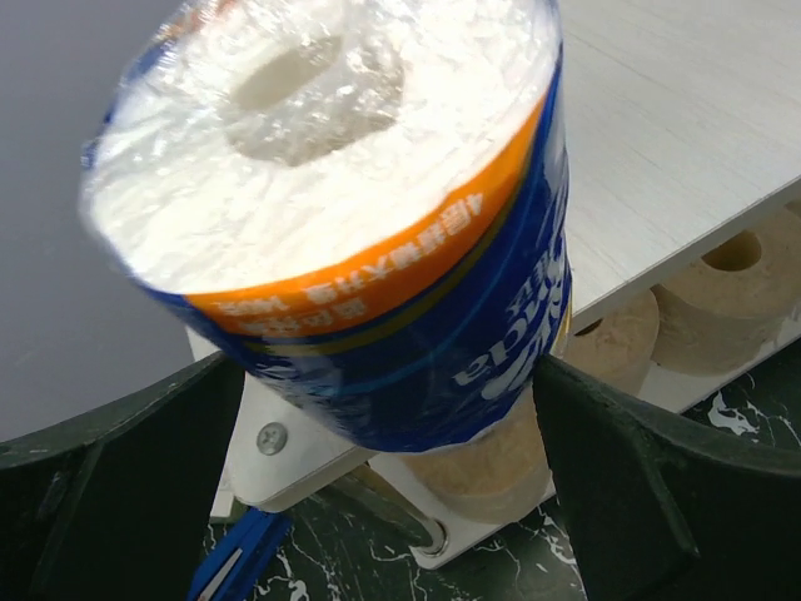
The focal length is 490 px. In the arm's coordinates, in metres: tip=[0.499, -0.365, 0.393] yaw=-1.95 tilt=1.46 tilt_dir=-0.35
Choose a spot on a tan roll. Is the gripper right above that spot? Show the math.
Tan roll: at (724, 306)
Where the gripper would land: (483, 532)
Error right in the image ≈ 0.187 m
Error up in the image ≈ 0.120 m
Image right, in the arm's axes = (cos(yaw), sin(yaw)) = (cos(-1.95), sin(-1.95)) = (-0.370, -0.929)
Image up, in the arm's axes = (-sin(yaw), cos(yaw)) = (0.929, -0.370)
Move = error right × image right + error up × image up = 0.187 × (-0.370, -0.929) + 0.120 × (0.929, -0.370) = (0.042, -0.218) m
Goal = tip + move = (0.499, -0.365) + (0.042, -0.218) = (0.541, -0.583) m
Distance to move = √(0.042² + (-0.218)²) = 0.222 m
Lined up (within 0.02 m)? 0.222 ≥ 0.02, so no
